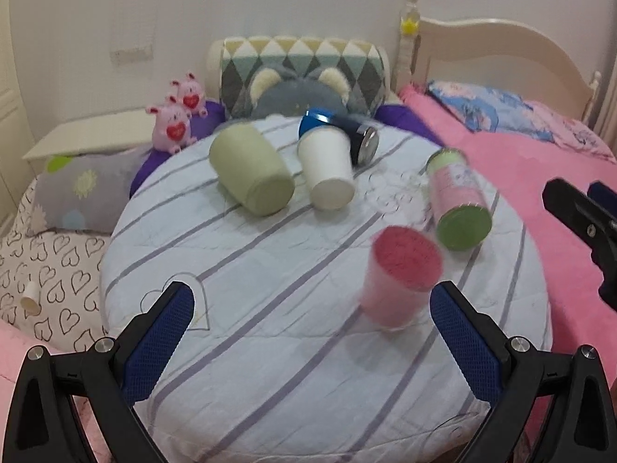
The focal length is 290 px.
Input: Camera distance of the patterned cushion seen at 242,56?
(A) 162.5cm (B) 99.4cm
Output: (B)
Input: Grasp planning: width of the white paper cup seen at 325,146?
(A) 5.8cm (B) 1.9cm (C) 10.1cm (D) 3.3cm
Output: (A)
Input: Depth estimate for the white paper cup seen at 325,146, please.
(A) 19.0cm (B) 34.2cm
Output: (B)
